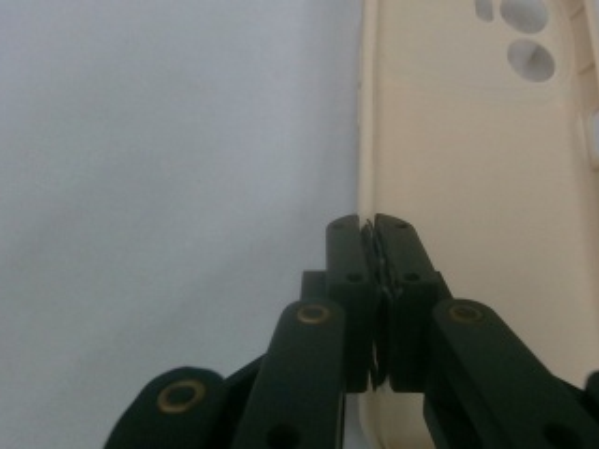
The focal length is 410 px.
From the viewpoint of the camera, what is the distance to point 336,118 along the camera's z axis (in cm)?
14.5

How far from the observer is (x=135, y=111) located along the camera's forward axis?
0.14m

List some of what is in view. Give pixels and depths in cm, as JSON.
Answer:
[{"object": "case", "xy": [483, 188], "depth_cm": 11.1}]

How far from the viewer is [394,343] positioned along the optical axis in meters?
0.07

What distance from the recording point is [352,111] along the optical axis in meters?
0.15

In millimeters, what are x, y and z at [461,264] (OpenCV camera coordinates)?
(42, 11, 103)

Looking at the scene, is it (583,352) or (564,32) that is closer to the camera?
(583,352)

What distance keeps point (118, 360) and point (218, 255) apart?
0.132 feet

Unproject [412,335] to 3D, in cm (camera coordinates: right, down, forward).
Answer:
(2.0, 2.0, 7.0)

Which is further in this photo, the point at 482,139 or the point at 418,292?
the point at 482,139

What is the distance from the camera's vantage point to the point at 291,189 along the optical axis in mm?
136

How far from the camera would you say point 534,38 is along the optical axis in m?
0.13

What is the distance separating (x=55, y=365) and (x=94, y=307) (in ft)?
0.06

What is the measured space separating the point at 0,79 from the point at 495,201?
0.543 ft

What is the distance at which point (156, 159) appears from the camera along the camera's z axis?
13.8 cm

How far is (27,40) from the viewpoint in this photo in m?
0.15

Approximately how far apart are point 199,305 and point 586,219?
11.5cm

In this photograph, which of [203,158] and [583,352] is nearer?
[583,352]
